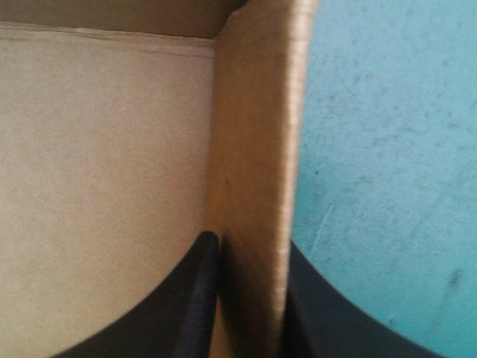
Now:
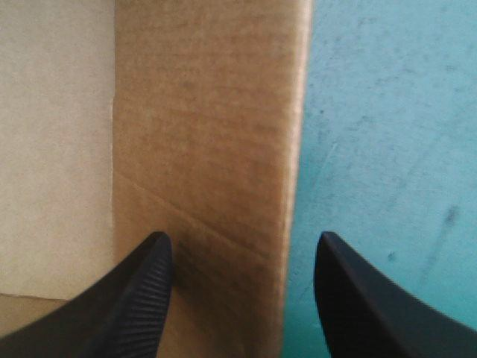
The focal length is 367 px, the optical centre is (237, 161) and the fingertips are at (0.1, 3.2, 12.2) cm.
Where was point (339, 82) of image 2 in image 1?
[334, 142]
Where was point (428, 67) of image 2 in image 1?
[429, 125]
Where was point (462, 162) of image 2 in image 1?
[466, 224]
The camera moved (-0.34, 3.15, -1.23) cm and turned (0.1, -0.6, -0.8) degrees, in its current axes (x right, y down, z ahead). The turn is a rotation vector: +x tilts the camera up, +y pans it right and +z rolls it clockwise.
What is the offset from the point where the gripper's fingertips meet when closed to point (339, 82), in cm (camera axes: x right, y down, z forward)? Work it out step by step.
Same point in image 1: (334, 142)
Lens distortion: small
Without the rotation = (334, 142) rotated by (-0.1, 0.6, 0.8) degrees = (338, 144)
Disparity in y = 144 − 82 = 62 px
Pixels from centre = 144 − 161 = -17 px
Depth = (focal length × move down − pixels from centre × move ahead) / disparity = (367 × 3.15 − (-17) × (-1.23)) / 62 = (1156.05 − 20.91) / 62 = 1135.14 / 62 = 18.3 cm
Right of the camera = (x − centre x) × depth / focal length = (339 − 237) × 18.3 / 367 = 5.1 cm
Down from the camera = (y − centre y) × depth / focal length = (82 − 161) × 18.3 / 367 = -3.9 cm
From the fingertips = (right, down, depth) − fingertips = (5.1, -3.9, 18.3) − (0.1, 3.2, 12.2) = (5.0, -7.1, 6.1) cm
Between the fingers? no
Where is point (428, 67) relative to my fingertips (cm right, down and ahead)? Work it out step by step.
Same point in image 1: (429, 125)
Lens distortion: small
Without the rotation = (429, 125) rotated by (-0.1, 0.6, 0.8) degrees = (434, 128)
Disparity in y = 128 − 67 = 61 px
Pixels from centre = 128 − 161 = -33 px
Depth = (focal length × move down − pixels from centre × move ahead) / disparity = (367 × 3.15 − (-33) × (-1.23)) / 61 = (1156.05 − 40.59) / 61 = 1115.46 / 61 = 18.3 cm
Right of the camera = (x − centre x) × depth / focal length = (428 − 237) × 18.3 / 367 = 9.5 cm
Down from the camera = (y − centre y) × depth / focal length = (67 − 161) × 18.3 / 367 = -4.7 cm
From the fingertips = (right, down, depth) − fingertips = (9.5, -4.7, 18.3) − (0.1, 3.2, 12.2) = (9.4, -7.9, 6.1) cm
Between the fingers? no
